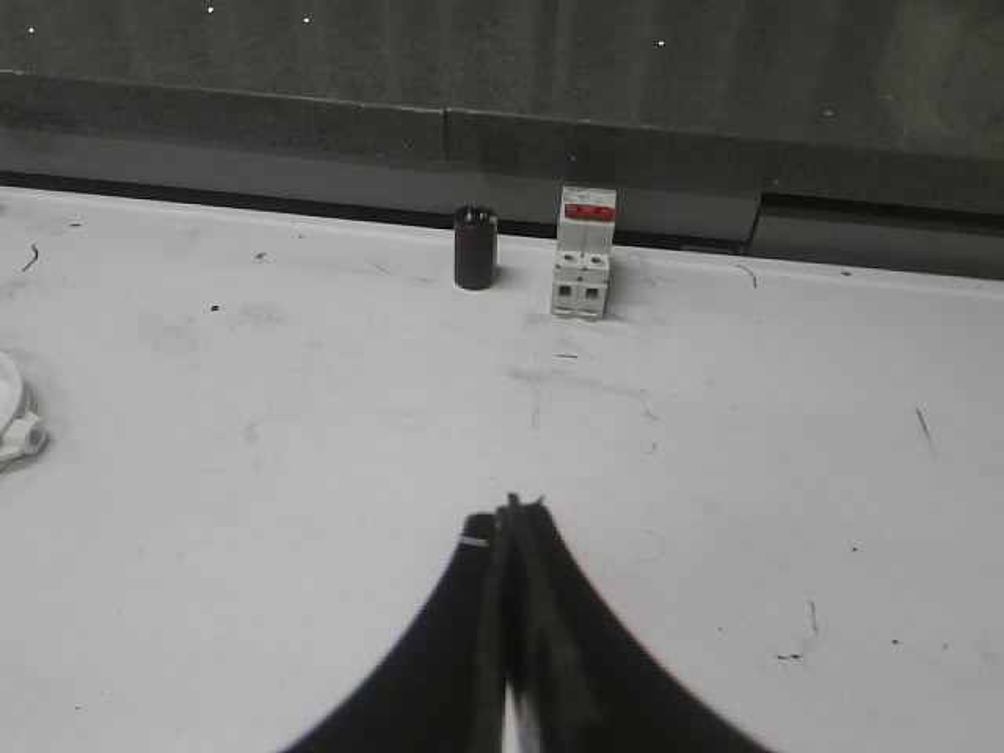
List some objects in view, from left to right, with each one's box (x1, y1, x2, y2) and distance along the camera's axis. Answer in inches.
1. black cylinder: [453, 206, 497, 290], 20.0 in
2. white circuit breaker: [551, 187, 617, 320], 19.4 in

